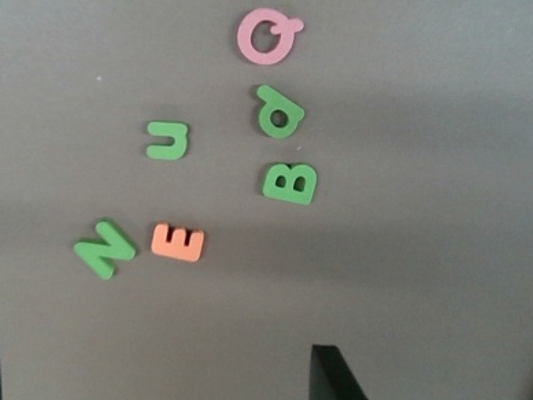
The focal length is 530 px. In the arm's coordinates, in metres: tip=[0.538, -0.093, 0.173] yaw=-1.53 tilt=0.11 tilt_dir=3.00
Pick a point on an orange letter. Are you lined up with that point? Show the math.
Orange letter: pixel (173, 243)
Where the gripper would land: (177, 216)
Error right in the picture: about -0.003 m
Error up in the picture: about -0.015 m
Picture right, in the arm's axes = (cos(yaw), sin(yaw)) = (cos(-1.53), sin(-1.53)) = (0.041, -0.999)
Picture up, in the arm's axes = (-sin(yaw), cos(yaw)) = (0.999, 0.041)
Move = error right * picture right + error up * picture up = -0.003 * (0.041, -0.999) + (-0.015) * (0.999, 0.041) = (-0.015, 0.002) m
Target = tip + move = (0.538, -0.093) + (-0.015, 0.002) = (0.523, -0.091) m
Length of the move = sqrt((-0.015)^2 + 0.002^2) = 0.015 m
Lined up (within 0.02 m)? 0.015 < 0.02, so yes
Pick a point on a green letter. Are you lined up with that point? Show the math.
Green letter: pixel (115, 247)
Where the gripper would land: (177, 216)
Error right in the picture: about -0.040 m
Error up in the picture: about -0.017 m
Picture right, in the arm's axes = (cos(yaw), sin(yaw)) = (cos(-1.53), sin(-1.53)) = (0.041, -0.999)
Picture up, in the arm's axes = (-sin(yaw), cos(yaw)) = (0.999, 0.041)
Move = error right * picture right + error up * picture up = -0.040 * (0.041, -0.999) + (-0.017) * (0.999, 0.041) = (-0.019, 0.039) m
Target = tip + move = (0.538, -0.093) + (-0.019, 0.039) = (0.519, -0.054) m
Length of the move = sqrt((-0.019)^2 + 0.039^2) = 0.043 m
Lined up (within 0.02 m)? 0.043 >= 0.02, so no
